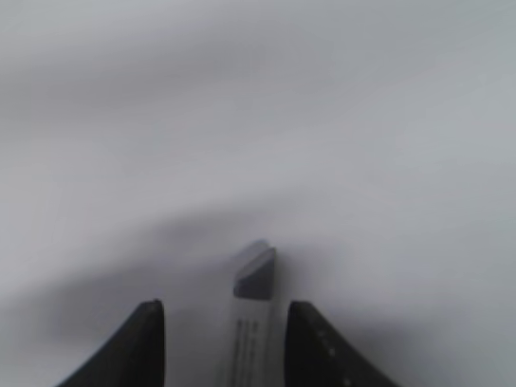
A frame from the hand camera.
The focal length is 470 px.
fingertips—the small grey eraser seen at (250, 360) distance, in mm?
10 mm

